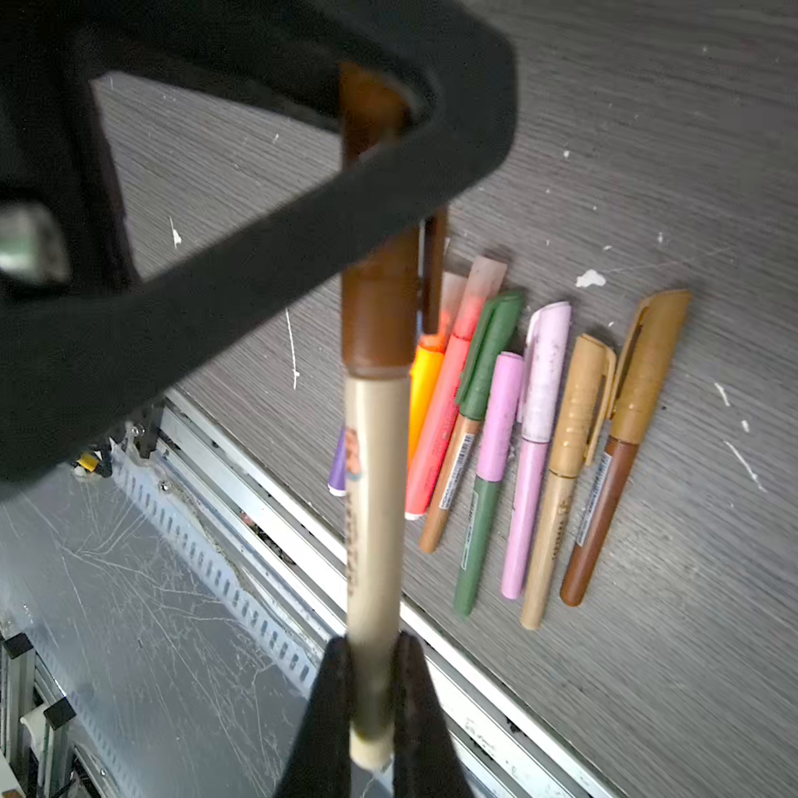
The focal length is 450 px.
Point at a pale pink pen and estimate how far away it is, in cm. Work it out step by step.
Pixel: (552, 320)
Edges: (508, 598), (552, 303)
Apparent span = √((552 − 508)² + (598 − 303)²) = 298 px
Actual span ≈ 13.5 cm
Distance = focal length × actual span ÷ apparent span = 450 × 13.5 ÷ 298 = 20.4 cm
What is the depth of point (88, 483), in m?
0.46
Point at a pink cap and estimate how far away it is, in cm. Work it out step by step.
Pixel: (508, 372)
Edges: (488, 480), (511, 353)
Apparent span = √((511 − 488)² + (480 − 353)²) = 129 px
Actual span ≈ 5.8 cm
Distance = focal length × actual span ÷ apparent span = 450 × 5.8 ÷ 129 = 20.2 cm
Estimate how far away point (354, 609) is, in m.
0.08
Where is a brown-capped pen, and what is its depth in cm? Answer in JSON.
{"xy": [663, 311], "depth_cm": 16.8}
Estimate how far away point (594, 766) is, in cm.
22.6
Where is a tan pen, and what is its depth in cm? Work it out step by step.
Pixel: (583, 411)
Edges: (535, 629), (599, 341)
Apparent span = √((599 − 535)² + (629 − 341)²) = 295 px
Actual span ≈ 13.4 cm
Distance = focal length × actual span ÷ apparent span = 450 × 13.4 ÷ 295 = 20.4 cm
